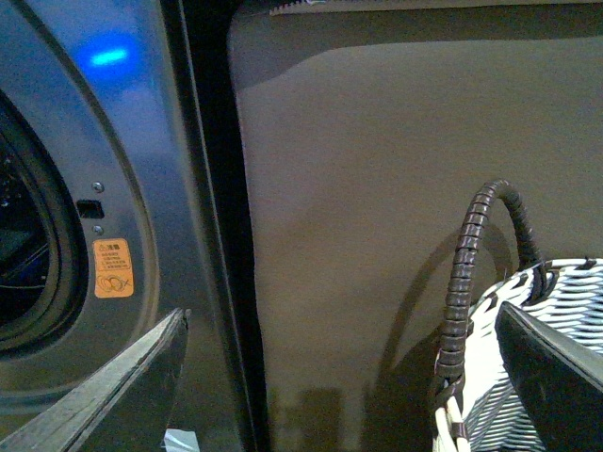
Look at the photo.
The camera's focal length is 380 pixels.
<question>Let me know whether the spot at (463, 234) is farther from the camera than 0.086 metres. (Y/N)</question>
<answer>Y.</answer>
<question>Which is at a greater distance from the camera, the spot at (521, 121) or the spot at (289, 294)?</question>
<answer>The spot at (289, 294).</answer>
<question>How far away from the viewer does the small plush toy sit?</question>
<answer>I can't find the small plush toy in this picture.</answer>
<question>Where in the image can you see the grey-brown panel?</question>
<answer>(376, 189)</answer>
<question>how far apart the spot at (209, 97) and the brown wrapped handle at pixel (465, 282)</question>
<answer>0.201 metres.</answer>
